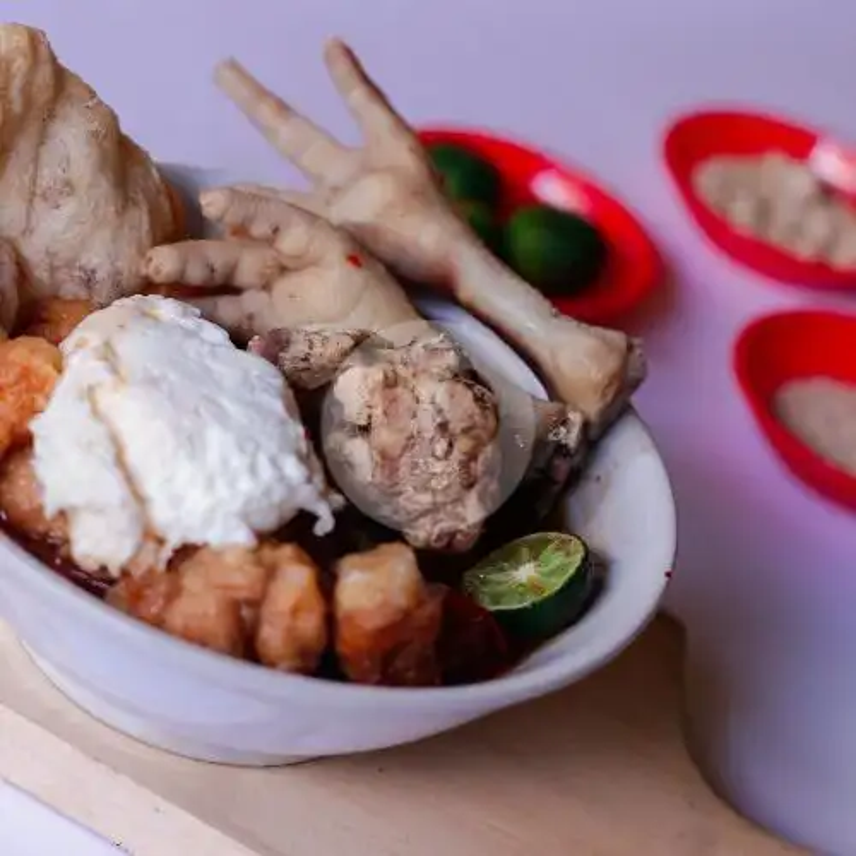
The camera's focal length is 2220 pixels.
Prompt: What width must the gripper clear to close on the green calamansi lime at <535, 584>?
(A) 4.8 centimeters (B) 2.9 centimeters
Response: B

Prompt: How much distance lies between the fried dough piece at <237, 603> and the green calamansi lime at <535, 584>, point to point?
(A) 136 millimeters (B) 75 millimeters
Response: B

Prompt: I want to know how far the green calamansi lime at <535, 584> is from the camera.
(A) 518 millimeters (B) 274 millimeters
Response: A

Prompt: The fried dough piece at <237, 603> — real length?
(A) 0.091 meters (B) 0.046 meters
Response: B

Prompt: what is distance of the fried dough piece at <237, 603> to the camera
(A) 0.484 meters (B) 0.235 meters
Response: A

